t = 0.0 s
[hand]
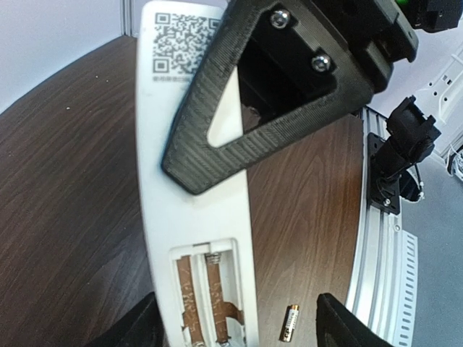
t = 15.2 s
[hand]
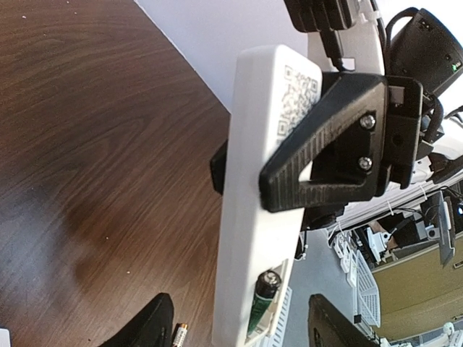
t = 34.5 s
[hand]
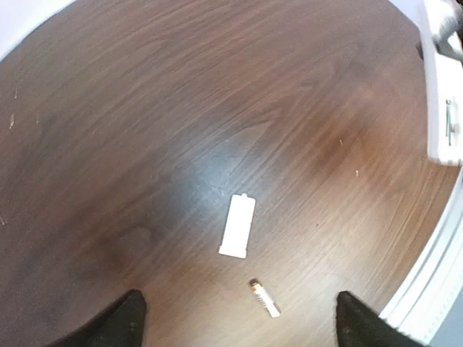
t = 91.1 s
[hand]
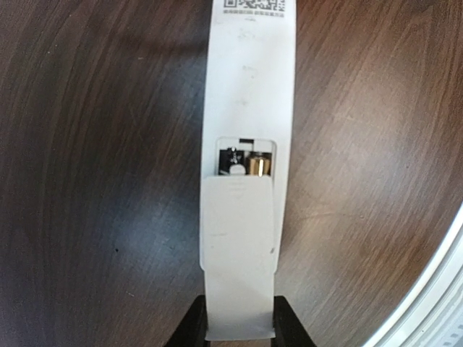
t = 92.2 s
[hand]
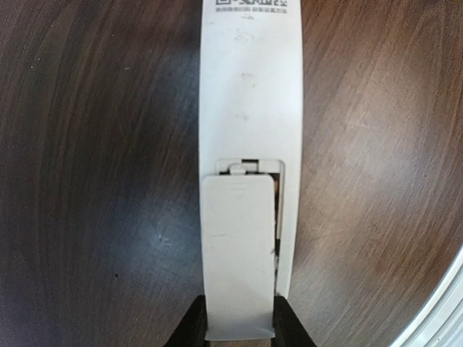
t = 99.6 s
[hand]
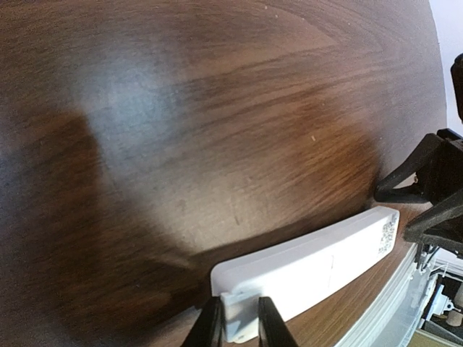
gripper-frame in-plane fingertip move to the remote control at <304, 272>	right 2.9 centimetres, up 0.6 centimetres
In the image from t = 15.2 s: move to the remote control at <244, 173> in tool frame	right 0.1 centimetres, up 5.5 centimetres, forward 1.4 centimetres
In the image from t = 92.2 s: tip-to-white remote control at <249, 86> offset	right 0.3 centimetres, up 8.3 centimetres, forward 1.9 centimetres
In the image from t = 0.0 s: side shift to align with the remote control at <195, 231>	left 1.4 centimetres
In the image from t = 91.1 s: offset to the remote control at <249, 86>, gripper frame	right 0.3 centimetres, up 8.3 centimetres, forward 3.4 centimetres
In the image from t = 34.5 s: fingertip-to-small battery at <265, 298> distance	15.8 centimetres
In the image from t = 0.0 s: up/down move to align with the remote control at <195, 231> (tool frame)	up 4.2 centimetres
